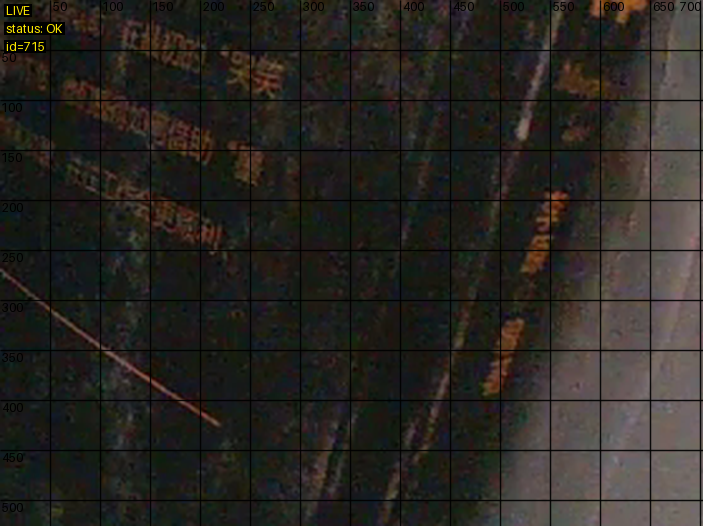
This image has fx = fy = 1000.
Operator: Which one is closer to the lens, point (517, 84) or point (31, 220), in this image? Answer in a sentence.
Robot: When point (517, 84) and point (31, 220) are compared by distance to the camera, the closer is point (517, 84).
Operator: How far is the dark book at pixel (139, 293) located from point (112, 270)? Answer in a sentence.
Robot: A string stretched from the dark book at pixel (139, 293) to point (112, 270) would measure 0.6 cm.
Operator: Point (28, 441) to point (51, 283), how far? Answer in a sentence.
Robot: A straight line from point (28, 441) to point (51, 283) would be 2.3 cm long.
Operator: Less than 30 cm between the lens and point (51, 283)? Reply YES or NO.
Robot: YES
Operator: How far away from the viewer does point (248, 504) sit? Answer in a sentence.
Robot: Along the camera's viewing axis, point (248, 504) is 10.1 cm out.
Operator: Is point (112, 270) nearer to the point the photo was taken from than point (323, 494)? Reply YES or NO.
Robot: NO
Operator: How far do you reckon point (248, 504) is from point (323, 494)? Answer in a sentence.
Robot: From point (248, 504) to point (323, 494) it is 1.2 cm.
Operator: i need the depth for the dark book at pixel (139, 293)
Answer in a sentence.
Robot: From where the picture was taken, the dark book at pixel (139, 293) is about 11.3 cm away.
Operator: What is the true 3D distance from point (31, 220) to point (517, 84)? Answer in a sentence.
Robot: Point (517, 84) lies at a distance from point (31, 220) of about 7.3 cm.
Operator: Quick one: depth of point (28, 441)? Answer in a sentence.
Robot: In this image, the depth of point (28, 441) is roughly 13.2 cm.
